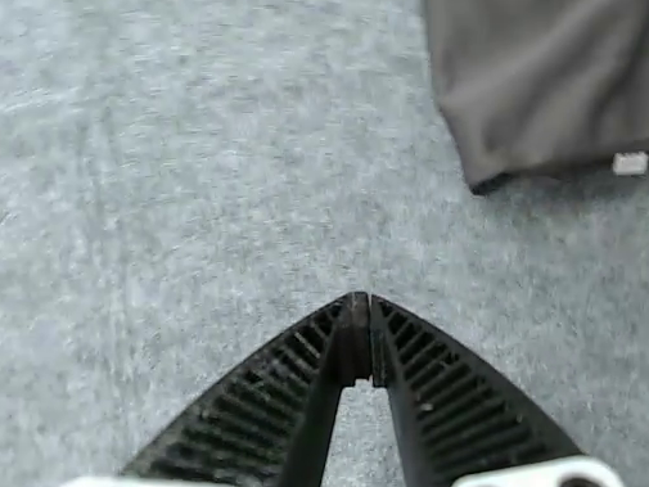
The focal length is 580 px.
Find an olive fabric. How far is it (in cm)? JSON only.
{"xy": [594, 36], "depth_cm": 28.0}
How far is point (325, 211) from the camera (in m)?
0.276
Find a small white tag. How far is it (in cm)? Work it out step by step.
Location: (629, 165)
Opposite edges: (613, 163), (648, 163)
Size in pixels = 648 - 613 = 35 px
Physical size ~ 1.6 cm
Distance from the camera = focal length * physical size / size in pixels = 580 * 1.6 / 35 = 26.5 cm
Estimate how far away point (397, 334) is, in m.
0.117
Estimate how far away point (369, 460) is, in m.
0.255
